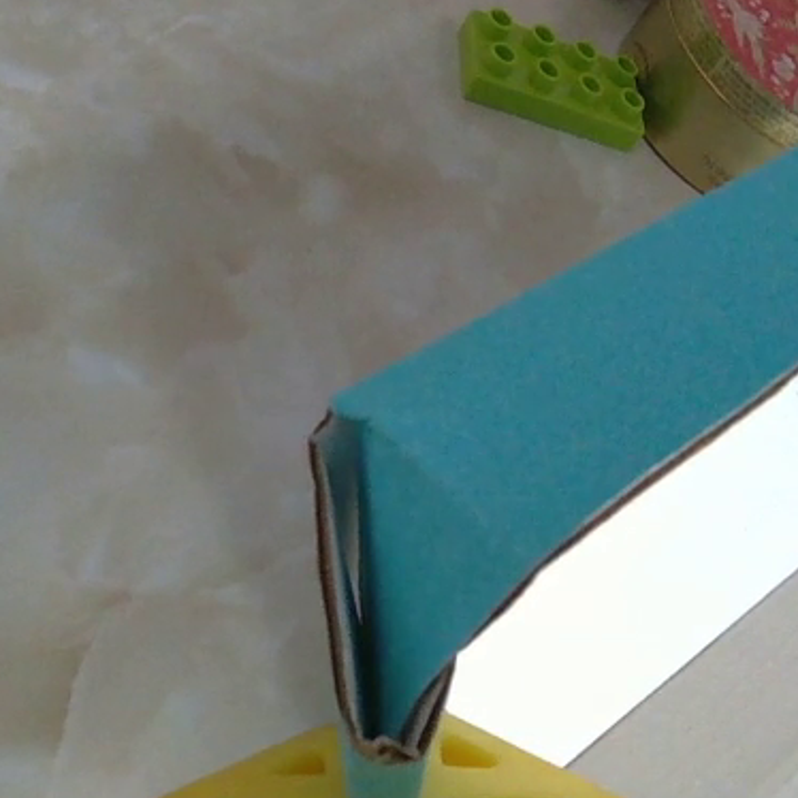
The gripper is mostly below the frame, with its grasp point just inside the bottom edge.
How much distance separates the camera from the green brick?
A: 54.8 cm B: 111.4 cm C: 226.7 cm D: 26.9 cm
D
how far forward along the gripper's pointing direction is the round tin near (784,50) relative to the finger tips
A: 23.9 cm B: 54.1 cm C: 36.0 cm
A
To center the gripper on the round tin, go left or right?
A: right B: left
A
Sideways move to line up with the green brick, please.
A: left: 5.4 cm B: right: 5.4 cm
B
